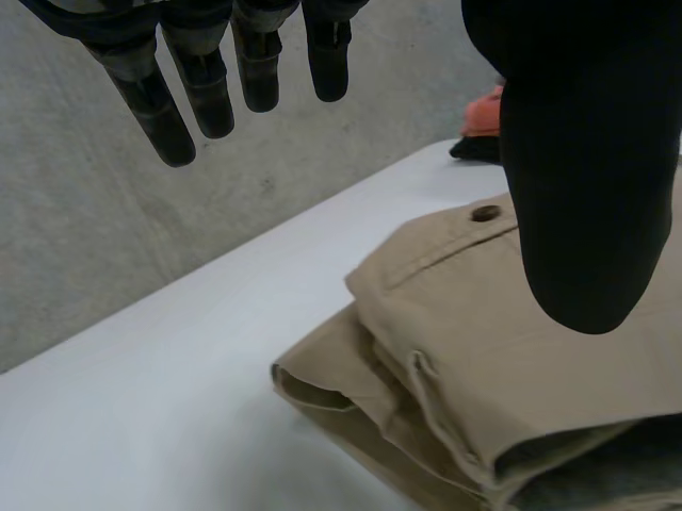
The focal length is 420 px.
point [117, 104] camera range (inches): 22
depth at point [166, 63] (inches): 23
line length point [117, 104] to point [166, 63] (inches): 4
